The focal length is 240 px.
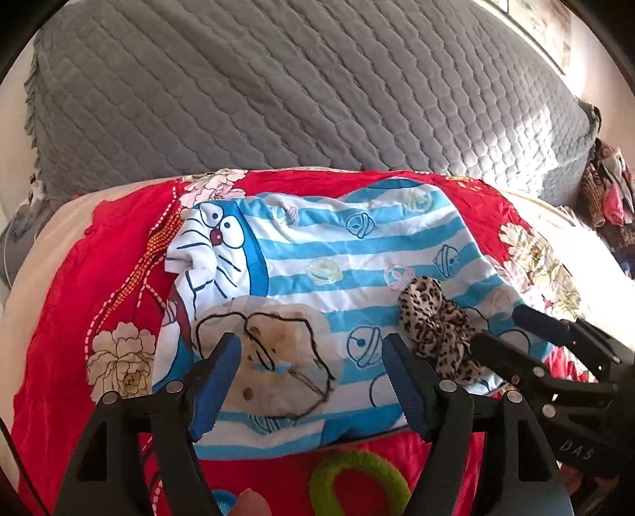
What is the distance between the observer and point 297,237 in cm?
27.2

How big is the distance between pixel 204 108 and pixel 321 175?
0.255 metres

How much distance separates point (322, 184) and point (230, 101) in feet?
0.780

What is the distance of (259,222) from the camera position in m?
0.253

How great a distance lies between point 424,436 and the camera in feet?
0.199

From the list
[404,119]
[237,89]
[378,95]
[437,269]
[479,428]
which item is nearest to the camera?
[479,428]

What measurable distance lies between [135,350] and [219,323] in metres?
0.099

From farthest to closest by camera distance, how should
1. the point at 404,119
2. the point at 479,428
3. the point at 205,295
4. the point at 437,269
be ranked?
1. the point at 404,119
2. the point at 437,269
3. the point at 205,295
4. the point at 479,428

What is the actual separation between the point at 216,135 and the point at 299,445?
47.4cm

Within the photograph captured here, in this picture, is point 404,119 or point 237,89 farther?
point 404,119

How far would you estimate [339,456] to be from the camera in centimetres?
13.2

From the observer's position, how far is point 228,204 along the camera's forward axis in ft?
0.811

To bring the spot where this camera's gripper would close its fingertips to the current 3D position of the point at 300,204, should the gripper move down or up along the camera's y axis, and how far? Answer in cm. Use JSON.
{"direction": "up", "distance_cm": 10.9}

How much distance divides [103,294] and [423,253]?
37.0 cm

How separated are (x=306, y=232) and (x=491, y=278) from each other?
0.205 m

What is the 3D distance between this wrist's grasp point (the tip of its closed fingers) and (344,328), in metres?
0.084

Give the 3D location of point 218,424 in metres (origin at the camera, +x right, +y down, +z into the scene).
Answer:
(-0.058, 0.093, 0.119)

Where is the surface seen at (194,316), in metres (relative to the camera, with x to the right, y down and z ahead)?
(-0.093, 0.035, 0.172)

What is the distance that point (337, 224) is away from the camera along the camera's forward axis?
0.876 ft

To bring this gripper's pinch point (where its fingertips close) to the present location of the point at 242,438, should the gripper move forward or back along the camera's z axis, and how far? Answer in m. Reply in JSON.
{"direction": "back", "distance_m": 0.018}

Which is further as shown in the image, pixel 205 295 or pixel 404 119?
pixel 404 119

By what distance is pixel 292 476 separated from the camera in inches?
5.13

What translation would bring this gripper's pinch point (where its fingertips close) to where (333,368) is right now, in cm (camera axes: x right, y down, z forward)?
(1.2, 2.3, 1.0)

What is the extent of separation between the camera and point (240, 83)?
324 millimetres

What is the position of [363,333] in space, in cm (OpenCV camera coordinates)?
(4.3, 5.4, 20.6)

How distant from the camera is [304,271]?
24.9 cm
